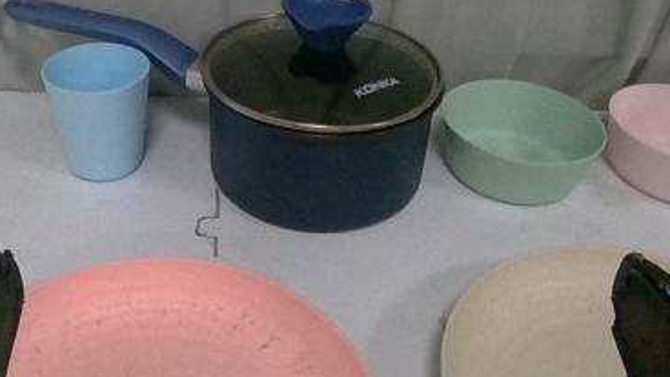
> For my lab report, what is the width of the light blue cup near x=110, y=135, in centimeters? Number only.
6.6
> How long is the light blue cup near x=110, y=135, in centimeters? Number only.
10.3
> In this picture, how far from the camera is the light blue cup near x=110, y=135, in centimeters? Number only.
52.3
